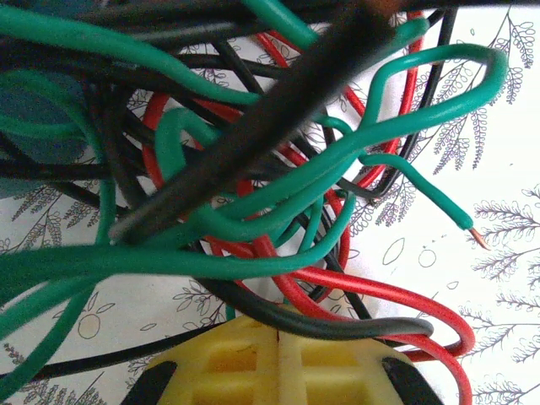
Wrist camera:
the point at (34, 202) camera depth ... 12.3 cm
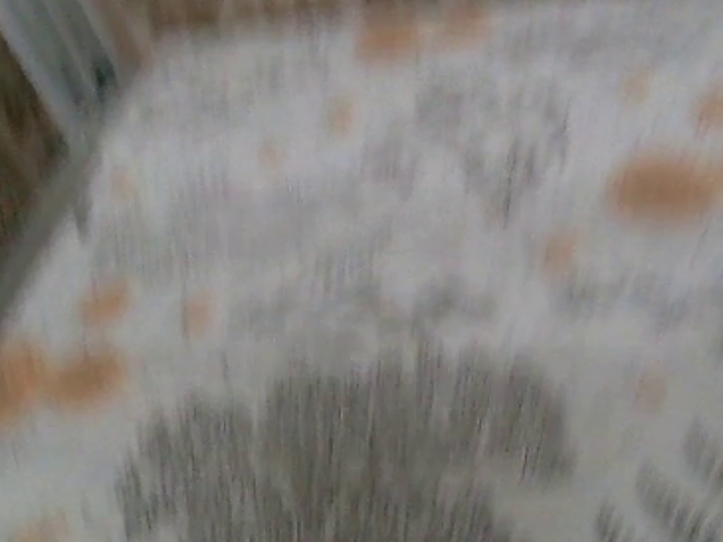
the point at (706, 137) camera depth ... 32.4 cm
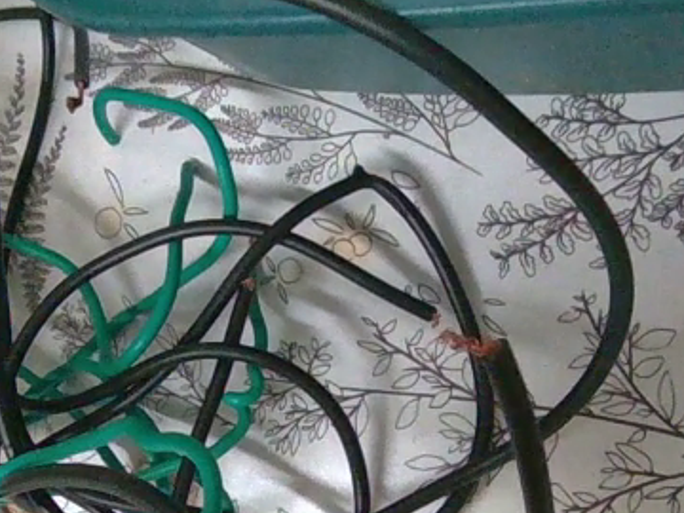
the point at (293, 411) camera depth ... 15.5 cm
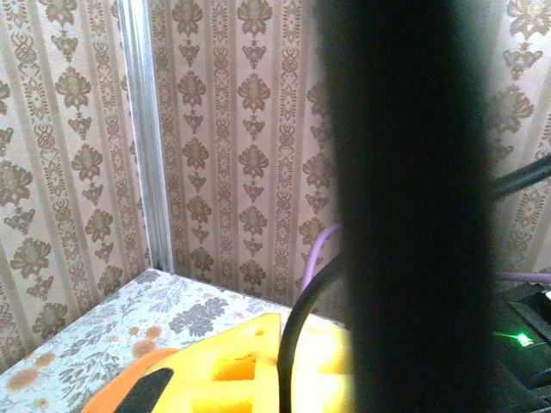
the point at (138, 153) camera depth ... 75.2 cm
